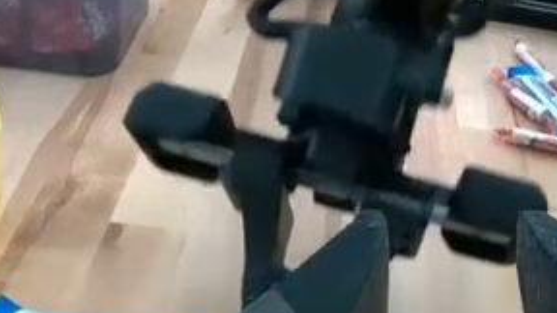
straight-line distance the surface at (339, 217) to the surface at (49, 16): 9 inches
the surface at (530, 56) z-depth: 21 inches
front-most of the surface at (339, 217), the surface at (488, 143): the surface at (339, 217)
the surface at (492, 99) camera distance: 20 inches
depth reading for the surface at (534, 163): 17 inches
the surface at (117, 194) camera distance: 15 inches
camera-to-surface at (49, 16) distance: 17 inches
